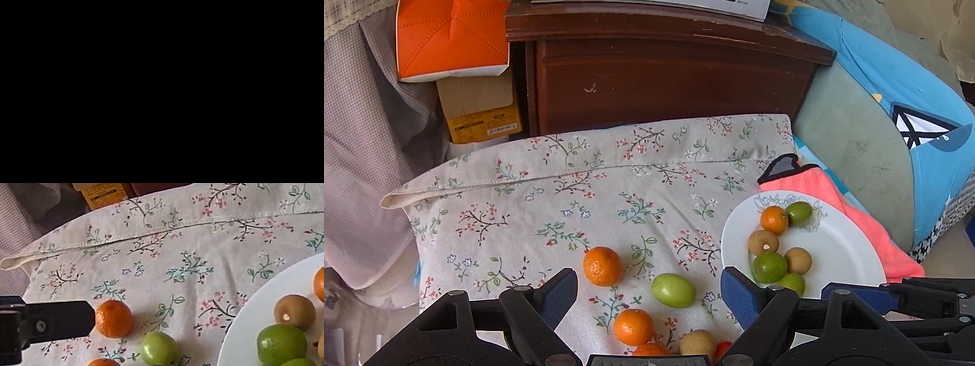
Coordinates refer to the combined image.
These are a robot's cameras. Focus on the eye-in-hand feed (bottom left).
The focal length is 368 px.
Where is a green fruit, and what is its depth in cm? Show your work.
Pixel: (160, 349)
Edge pixels: (141, 345), (182, 357)
Apparent size = √((182 - 141)² + (357 - 345)²) = 43 px
Physical size ≈ 3.3 cm
Depth = focal length · physical size / apparent size = 368 · 3.3 / 43 = 28.2 cm
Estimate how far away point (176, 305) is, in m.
0.316
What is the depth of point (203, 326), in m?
0.293
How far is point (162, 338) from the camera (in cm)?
26.6
